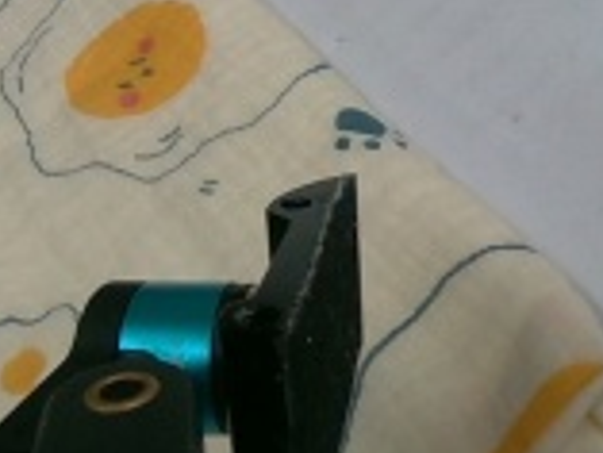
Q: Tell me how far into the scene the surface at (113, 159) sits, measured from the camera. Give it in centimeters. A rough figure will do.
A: 20 cm
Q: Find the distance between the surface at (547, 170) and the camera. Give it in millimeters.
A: 156 mm
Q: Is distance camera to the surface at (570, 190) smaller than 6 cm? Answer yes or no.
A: no
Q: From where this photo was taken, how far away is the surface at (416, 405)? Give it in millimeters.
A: 141 mm
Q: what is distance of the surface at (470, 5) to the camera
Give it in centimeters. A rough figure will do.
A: 19 cm
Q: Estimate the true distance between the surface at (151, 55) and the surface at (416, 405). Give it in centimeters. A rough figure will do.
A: 12 cm
